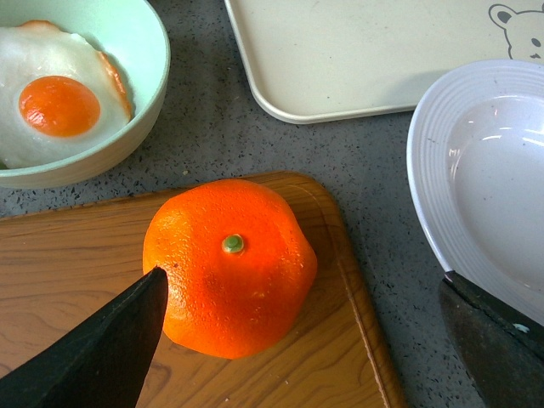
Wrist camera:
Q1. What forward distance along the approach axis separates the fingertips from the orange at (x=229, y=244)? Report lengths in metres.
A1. Looks like 0.020 meters.

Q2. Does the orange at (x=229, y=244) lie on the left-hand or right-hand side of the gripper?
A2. Going by the photo, left.

